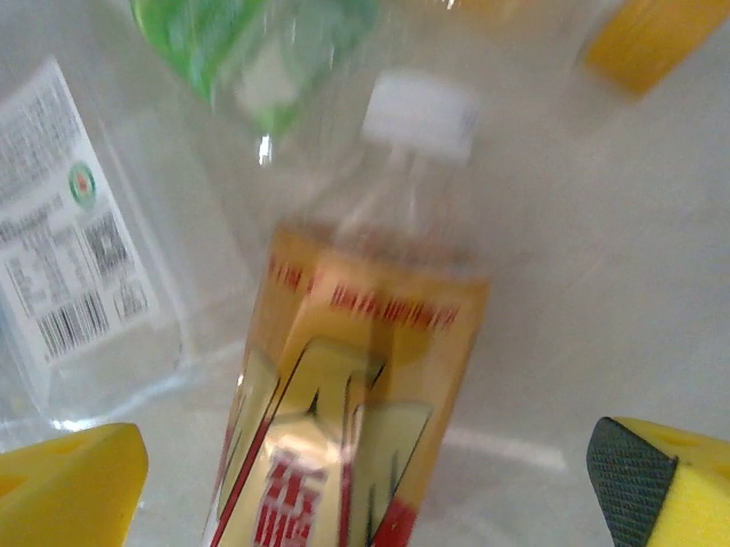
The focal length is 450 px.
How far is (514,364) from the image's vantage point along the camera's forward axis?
0.156 m

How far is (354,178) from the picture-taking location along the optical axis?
0.541 feet

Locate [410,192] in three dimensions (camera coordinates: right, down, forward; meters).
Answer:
(0.018, -0.030, 0.159)

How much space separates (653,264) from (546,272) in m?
0.031

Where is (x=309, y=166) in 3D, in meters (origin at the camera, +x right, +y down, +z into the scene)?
(-0.019, -0.041, 0.169)

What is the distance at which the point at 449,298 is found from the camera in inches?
4.23

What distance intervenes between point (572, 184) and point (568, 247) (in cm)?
2.1

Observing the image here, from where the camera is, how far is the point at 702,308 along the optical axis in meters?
0.137

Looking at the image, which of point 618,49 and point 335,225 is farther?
point 335,225

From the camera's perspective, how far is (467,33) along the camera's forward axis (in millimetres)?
147

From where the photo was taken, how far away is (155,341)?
0.451 ft

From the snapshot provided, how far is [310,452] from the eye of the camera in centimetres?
11.0

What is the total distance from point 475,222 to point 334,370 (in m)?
0.078

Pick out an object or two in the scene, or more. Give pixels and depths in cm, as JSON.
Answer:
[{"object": "red-yellow bottle", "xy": [354, 399], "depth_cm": 10.7}]

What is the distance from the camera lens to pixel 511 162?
0.148 meters

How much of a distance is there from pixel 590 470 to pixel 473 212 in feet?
0.287

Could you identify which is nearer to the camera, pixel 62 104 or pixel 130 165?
pixel 62 104

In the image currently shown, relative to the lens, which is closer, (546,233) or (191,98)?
(546,233)
